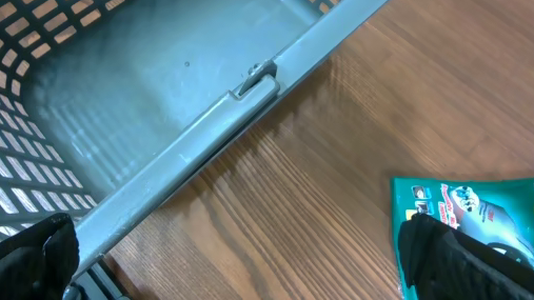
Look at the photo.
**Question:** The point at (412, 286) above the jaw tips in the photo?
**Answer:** No.

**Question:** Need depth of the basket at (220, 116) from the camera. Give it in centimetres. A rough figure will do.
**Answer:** Depth: 17 cm.

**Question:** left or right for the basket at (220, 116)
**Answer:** It's left for the basket at (220, 116).

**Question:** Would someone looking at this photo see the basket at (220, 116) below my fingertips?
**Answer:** No.

